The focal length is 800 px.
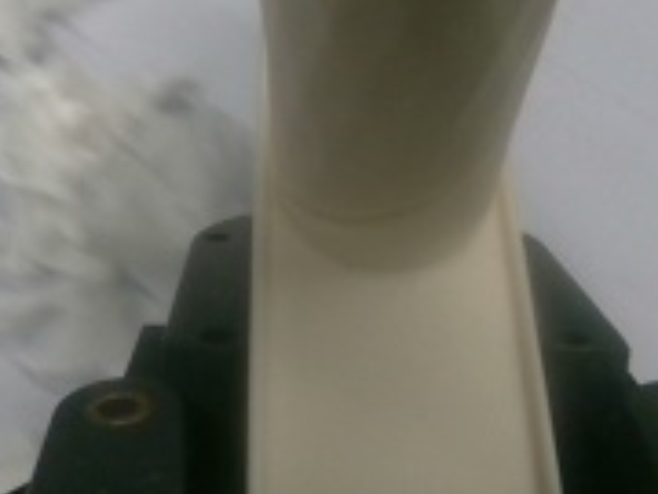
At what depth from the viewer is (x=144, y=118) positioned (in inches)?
7.16

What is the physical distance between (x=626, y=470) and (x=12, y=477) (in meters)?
0.11

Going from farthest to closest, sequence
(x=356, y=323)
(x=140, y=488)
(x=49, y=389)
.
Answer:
(x=49, y=389) > (x=356, y=323) > (x=140, y=488)

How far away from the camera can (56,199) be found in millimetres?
166

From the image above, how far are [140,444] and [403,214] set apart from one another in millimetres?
39

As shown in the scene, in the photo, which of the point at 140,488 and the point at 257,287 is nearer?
the point at 140,488

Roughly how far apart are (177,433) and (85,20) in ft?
0.49

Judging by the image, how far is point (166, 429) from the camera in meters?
0.07

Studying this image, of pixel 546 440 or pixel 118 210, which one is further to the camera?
pixel 118 210

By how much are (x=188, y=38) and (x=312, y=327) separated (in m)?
0.13

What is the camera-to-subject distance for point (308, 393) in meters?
0.08

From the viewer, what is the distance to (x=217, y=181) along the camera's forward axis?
7.01 inches

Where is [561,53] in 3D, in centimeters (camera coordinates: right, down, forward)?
(6.5, -5.5, 22.8)

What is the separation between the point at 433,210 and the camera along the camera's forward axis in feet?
0.29

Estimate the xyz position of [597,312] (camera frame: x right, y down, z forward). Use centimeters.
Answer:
(3.0, 0.7, 9.0)

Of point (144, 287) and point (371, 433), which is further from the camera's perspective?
point (144, 287)

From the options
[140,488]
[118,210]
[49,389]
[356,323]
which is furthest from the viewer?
[118,210]

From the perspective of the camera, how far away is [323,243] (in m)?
0.09

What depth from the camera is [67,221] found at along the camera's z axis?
0.16 metres

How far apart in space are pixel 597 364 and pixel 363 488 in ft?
0.10

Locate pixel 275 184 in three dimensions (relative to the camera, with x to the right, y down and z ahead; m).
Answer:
(-0.006, -0.007, 0.095)

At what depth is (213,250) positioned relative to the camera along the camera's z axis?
0.322ft
